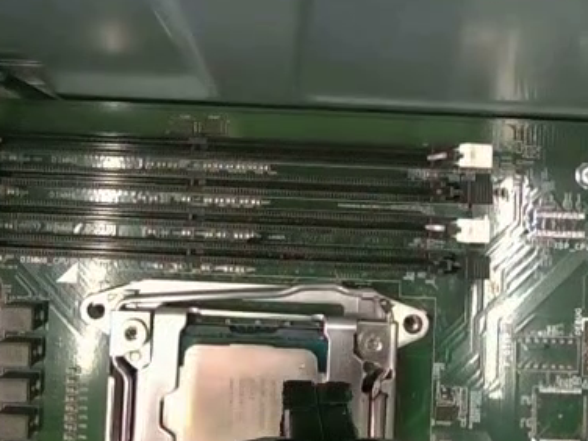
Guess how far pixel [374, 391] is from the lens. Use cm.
18.3

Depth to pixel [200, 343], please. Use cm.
18.1

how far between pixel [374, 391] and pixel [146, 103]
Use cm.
10.7

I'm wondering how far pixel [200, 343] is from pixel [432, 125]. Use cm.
9.3

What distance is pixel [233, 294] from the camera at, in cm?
18.3

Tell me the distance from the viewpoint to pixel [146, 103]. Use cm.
18.1

